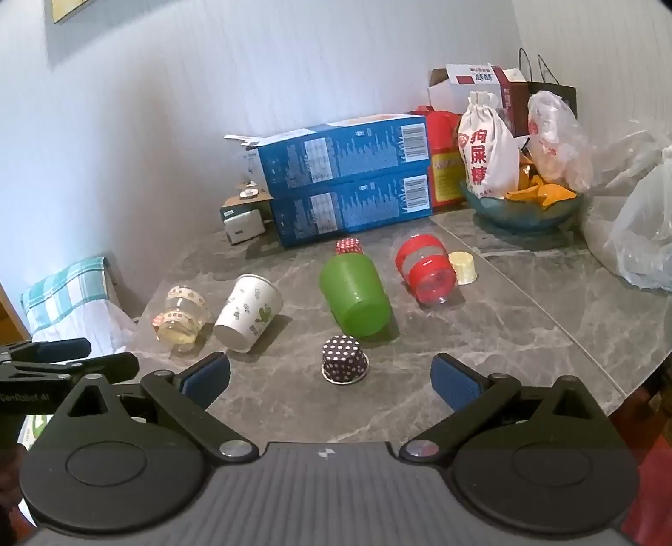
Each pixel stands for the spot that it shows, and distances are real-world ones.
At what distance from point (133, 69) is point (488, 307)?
0.925 metres

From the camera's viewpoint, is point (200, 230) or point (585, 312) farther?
point (200, 230)

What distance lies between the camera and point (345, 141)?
20.35 inches

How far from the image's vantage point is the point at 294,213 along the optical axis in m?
0.571

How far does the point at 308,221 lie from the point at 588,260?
48.8 cm

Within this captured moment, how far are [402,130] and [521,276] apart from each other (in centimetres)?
32.6

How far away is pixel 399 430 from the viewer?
23.7 centimetres

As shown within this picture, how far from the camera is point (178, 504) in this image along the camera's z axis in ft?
0.118

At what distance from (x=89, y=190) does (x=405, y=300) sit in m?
0.877

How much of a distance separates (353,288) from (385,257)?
0.576 feet

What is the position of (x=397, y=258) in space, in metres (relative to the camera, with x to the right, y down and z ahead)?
(0.078, -0.018, 0.395)

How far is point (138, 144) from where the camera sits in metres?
0.660

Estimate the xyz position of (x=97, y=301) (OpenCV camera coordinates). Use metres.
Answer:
(-0.657, 0.073, 0.688)

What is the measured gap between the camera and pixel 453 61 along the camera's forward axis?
0.699 m

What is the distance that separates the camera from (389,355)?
31.6 cm

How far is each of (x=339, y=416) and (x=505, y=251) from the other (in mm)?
350

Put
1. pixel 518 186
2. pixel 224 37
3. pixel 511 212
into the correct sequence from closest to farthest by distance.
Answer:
pixel 511 212
pixel 518 186
pixel 224 37

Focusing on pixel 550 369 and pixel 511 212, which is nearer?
pixel 550 369

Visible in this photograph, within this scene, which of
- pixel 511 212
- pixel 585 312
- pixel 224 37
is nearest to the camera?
pixel 585 312

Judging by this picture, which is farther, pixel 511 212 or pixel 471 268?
pixel 511 212

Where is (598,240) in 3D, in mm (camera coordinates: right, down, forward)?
(386, -52, 346)

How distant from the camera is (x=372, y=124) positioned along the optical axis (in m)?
0.510

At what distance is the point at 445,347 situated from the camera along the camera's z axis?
0.307 meters
